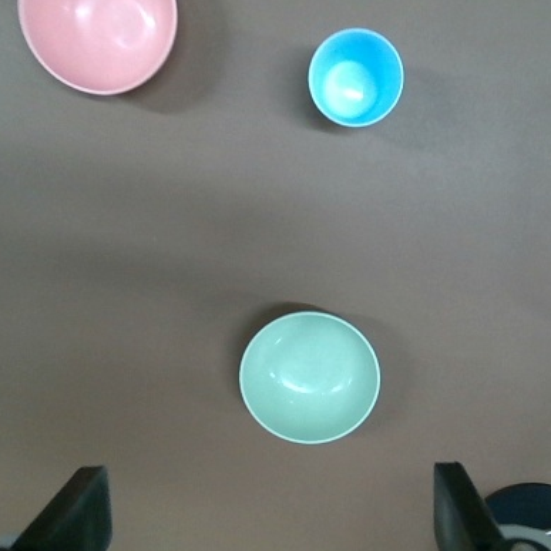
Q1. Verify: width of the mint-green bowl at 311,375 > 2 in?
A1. yes

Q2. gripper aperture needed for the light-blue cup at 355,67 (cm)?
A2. 8.2 cm

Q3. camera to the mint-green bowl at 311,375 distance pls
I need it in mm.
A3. 577 mm

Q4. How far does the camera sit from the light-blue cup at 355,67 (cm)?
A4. 50.8 cm

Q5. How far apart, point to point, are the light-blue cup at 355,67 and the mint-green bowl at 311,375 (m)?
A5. 0.307 m

